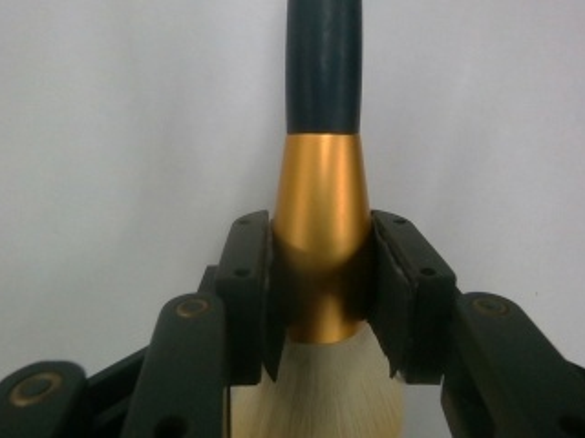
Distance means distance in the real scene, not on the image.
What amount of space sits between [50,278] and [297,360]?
3.51 inches

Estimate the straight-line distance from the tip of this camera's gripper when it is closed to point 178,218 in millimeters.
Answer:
50

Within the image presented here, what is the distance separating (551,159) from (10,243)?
0.690 feet

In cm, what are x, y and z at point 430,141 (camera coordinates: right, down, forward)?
(5.5, -3.1, 16.0)

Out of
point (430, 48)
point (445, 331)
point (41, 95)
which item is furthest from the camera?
point (430, 48)

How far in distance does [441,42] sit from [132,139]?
0.129 metres

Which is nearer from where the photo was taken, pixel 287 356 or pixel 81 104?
pixel 287 356

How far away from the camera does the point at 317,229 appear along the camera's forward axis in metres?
0.080

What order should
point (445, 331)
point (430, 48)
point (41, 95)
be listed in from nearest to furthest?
1. point (445, 331)
2. point (41, 95)
3. point (430, 48)

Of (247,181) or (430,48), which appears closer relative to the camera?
(247,181)

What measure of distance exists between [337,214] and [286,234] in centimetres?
1.1

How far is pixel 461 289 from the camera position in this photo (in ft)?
0.521

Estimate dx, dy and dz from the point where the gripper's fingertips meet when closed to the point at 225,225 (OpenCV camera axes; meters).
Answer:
(-0.030, -0.005, 0.024)

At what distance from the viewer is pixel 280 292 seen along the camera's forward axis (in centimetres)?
8.3

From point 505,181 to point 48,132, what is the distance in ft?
0.570

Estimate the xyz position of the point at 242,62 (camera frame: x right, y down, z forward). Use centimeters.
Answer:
(-1.8, -5.7, 14.4)

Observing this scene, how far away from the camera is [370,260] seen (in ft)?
0.276

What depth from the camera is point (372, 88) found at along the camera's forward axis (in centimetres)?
15.6

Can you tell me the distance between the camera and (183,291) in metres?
0.133

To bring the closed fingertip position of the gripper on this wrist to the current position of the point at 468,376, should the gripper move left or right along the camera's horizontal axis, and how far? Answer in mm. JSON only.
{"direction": "right", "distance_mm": 20}

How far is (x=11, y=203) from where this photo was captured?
122mm

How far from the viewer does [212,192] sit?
5.42 inches

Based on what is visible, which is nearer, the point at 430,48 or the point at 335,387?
the point at 335,387

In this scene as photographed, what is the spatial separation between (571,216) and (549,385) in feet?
0.506

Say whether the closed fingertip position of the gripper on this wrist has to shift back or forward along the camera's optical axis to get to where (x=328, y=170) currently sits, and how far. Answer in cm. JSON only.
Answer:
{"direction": "back", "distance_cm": 3.6}

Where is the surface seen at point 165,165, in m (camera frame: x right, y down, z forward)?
(-0.043, -0.018, 0.134)

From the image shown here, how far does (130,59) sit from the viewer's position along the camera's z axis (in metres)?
0.134
